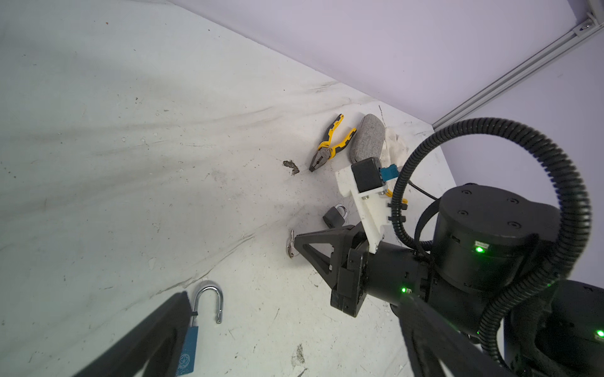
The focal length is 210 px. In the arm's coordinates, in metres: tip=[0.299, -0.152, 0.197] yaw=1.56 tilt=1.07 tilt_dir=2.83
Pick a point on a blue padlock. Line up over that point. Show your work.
Blue padlock: at (187, 355)
Going straight down, the gripper lands at: (215, 316)
Gap right in the image ≈ -0.022 m
Gap up in the image ≈ -0.030 m
Image right, in the arm's axes = (cos(yaw), sin(yaw)) = (cos(1.56), sin(1.56)) = (0.011, 1.000)
Image up, in the arm's axes = (-sin(yaw), cos(yaw)) = (-1.000, 0.011)
Move = gap right × image right + gap up × image up = -0.022 × (0.011, 1.000) + (-0.030) × (-1.000, 0.011) = (0.030, -0.022) m
New position = tip + move = (0.299, -0.152) + (0.030, -0.022) = (0.329, -0.174) m
Length of the move = √(0.030² + (-0.022)²) = 0.037 m
Lined up already (within 0.02 m)? 0.037 ≥ 0.02, so no
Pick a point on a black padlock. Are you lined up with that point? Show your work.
Black padlock: at (334, 219)
Going straight down, the gripper lands at: (215, 316)
Gap right in the image ≈ 0.163 m
Gap up in the image ≈ 0.128 m
Image right, in the arm's axes = (cos(yaw), sin(yaw)) = (cos(1.56), sin(1.56)) = (0.011, 1.000)
Image up, in the arm's axes = (-sin(yaw), cos(yaw)) = (-1.000, 0.011)
Move = gap right × image right + gap up × image up = 0.163 × (0.011, 1.000) + 0.128 × (-1.000, 0.011) = (-0.126, 0.164) m
New position = tip + move = (0.299, -0.152) + (-0.126, 0.164) = (0.173, 0.012) m
Length of the move = √((-0.126)² + 0.164²) = 0.207 m
Lined up (within 0.02 m)? 0.207 ≥ 0.02, so no
